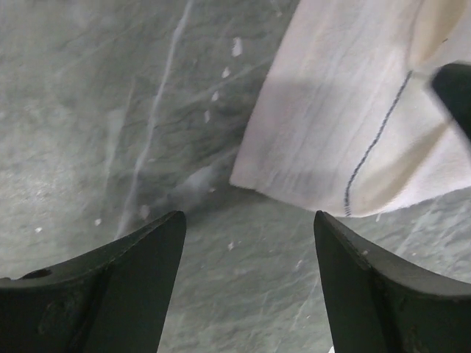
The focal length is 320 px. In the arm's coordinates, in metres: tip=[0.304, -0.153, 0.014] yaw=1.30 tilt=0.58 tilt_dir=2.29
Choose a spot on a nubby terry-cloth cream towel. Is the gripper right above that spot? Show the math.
Nubby terry-cloth cream towel: pixel (355, 150)
Where the gripper would land: (240, 204)
Offset right in the picture ≈ 0.063 m
Offset up in the picture ≈ 0.023 m
Picture right, in the arm's axes = (cos(yaw), sin(yaw)) = (cos(1.30), sin(1.30)) = (0.267, 0.964)
Picture up, in the arm's axes = (-sin(yaw), cos(yaw)) = (-0.964, 0.267)
Move = offset right × picture right + offset up × picture up = 0.063 × (0.267, 0.964) + 0.023 × (-0.964, 0.267) = (-0.005, 0.067) m
New position = tip + move = (0.304, -0.153) + (-0.005, 0.067) = (0.299, -0.086) m
Length of the move = √((-0.005)² + 0.067²) = 0.067 m
Lined up (within 0.02 m)? 0.067 ≥ 0.02, so no
